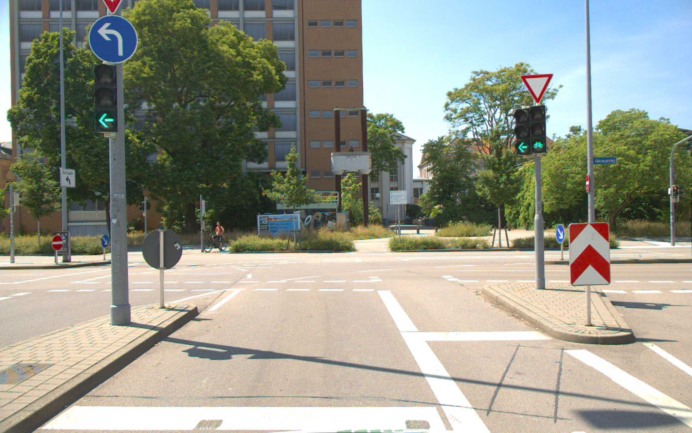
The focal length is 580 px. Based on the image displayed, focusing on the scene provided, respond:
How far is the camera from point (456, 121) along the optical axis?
212 ft

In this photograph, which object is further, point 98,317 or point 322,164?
point 322,164

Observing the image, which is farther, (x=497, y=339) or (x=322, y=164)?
(x=322, y=164)

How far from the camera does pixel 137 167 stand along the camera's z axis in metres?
43.3

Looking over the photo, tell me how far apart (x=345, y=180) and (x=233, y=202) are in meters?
16.5

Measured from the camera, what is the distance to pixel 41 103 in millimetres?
43001

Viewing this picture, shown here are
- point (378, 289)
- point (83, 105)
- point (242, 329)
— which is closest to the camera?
point (242, 329)

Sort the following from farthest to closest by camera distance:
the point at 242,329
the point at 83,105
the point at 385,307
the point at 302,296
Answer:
the point at 83,105 > the point at 302,296 > the point at 385,307 > the point at 242,329

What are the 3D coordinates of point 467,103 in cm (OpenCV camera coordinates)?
(1252, -1125, 6293)

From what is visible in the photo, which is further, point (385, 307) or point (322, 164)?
point (322, 164)

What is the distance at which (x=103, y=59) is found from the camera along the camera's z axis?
7.41m

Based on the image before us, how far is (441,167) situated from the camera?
2752 inches

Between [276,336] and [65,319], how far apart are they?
11.9 ft

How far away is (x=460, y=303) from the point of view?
975 centimetres

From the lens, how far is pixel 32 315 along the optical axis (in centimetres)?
929

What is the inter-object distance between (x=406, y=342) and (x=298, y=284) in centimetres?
641

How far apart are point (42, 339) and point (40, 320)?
2.56 metres

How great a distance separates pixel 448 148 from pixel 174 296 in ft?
183

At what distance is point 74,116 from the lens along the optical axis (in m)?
44.3

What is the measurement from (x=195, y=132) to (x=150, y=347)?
40554mm

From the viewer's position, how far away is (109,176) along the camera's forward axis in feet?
137

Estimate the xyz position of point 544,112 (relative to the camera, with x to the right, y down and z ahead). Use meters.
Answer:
(22.27, -11.04, 67.30)

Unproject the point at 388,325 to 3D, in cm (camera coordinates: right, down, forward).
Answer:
(51, 149, 807)
